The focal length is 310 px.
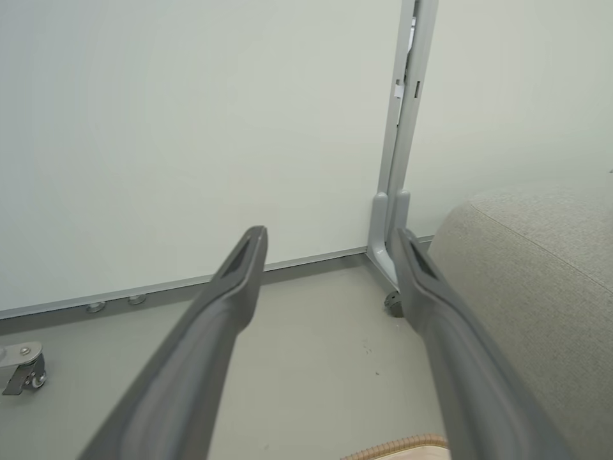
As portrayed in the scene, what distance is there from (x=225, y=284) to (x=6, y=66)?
0.603 meters

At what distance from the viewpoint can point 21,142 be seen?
0.494 m

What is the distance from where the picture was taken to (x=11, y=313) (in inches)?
24.68

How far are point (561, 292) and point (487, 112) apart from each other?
55.3cm

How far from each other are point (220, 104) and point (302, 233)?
0.338 metres

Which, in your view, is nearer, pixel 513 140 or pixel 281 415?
pixel 281 415

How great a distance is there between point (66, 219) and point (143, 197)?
0.449ft

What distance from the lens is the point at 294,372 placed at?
61.1cm

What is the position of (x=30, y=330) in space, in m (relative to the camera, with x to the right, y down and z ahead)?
(-0.588, 0.215, 0.678)

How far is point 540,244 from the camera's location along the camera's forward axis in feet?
1.378

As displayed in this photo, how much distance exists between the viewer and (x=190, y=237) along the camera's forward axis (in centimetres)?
67.2

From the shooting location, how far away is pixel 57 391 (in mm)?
567

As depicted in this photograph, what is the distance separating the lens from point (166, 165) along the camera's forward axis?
0.584 m

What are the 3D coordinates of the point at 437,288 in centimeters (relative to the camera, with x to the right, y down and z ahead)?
(3.4, 1.5, 8.0)

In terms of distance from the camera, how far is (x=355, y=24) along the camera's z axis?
566 mm

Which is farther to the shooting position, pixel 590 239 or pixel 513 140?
pixel 513 140

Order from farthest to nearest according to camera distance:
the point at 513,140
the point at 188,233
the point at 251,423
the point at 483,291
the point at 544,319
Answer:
1. the point at 513,140
2. the point at 188,233
3. the point at 251,423
4. the point at 483,291
5. the point at 544,319

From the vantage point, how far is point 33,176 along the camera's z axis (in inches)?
20.58

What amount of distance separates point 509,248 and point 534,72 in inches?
23.24

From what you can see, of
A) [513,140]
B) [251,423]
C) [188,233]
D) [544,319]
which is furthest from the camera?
[513,140]

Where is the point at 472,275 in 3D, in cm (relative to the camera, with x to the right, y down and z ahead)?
(27.0, 7.3, 49.8)

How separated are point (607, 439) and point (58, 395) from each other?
32.03 inches

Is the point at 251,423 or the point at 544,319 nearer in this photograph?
the point at 544,319
